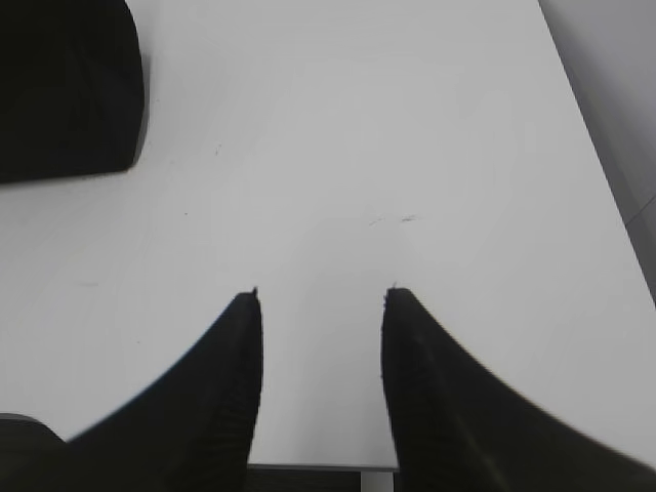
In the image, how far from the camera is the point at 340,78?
466 millimetres

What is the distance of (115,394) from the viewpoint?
0.313 m

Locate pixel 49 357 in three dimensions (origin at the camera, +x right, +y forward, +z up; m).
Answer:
(-0.179, 0.323, -0.083)

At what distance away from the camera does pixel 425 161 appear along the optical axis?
416 mm

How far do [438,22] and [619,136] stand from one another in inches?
8.21

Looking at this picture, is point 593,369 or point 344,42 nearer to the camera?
point 593,369

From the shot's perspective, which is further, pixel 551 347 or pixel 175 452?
pixel 551 347

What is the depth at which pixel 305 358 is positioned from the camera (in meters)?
0.327

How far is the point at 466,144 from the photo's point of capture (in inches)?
16.83

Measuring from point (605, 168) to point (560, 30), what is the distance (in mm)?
159

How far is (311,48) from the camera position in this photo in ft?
1.596

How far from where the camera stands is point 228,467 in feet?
0.263

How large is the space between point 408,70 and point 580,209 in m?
0.198

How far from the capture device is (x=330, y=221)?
0.383 meters

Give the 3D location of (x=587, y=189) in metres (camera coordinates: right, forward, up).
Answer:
(0.205, 0.403, 0.030)

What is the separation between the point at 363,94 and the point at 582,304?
0.819ft

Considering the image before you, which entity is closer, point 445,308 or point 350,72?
point 445,308

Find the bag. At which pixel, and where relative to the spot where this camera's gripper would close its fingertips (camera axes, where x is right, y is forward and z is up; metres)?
(62, 92), offset (-0.178, 0.218, 0.115)
